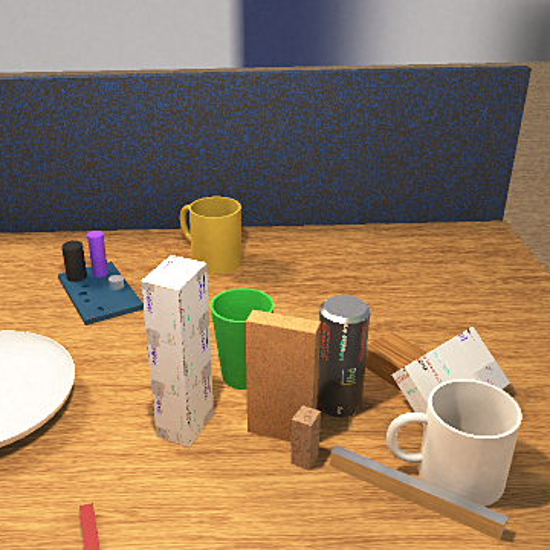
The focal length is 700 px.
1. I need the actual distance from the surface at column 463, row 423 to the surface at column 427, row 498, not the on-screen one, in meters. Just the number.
0.099
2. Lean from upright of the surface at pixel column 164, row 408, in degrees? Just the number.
0
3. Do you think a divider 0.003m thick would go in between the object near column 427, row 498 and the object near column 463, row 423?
Yes.
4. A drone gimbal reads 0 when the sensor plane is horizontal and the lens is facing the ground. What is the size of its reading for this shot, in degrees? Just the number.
60
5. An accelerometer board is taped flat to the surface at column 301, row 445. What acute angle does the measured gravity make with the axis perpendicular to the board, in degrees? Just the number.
90
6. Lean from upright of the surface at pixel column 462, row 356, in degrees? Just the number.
51
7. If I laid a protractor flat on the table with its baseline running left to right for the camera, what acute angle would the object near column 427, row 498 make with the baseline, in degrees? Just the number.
31
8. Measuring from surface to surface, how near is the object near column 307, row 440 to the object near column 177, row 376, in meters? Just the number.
0.107
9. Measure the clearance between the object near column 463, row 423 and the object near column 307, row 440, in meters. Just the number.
0.067
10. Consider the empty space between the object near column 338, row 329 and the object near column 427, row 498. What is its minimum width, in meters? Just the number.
0.061
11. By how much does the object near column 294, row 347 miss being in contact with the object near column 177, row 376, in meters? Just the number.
0.045
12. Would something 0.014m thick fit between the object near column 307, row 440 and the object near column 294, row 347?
No.
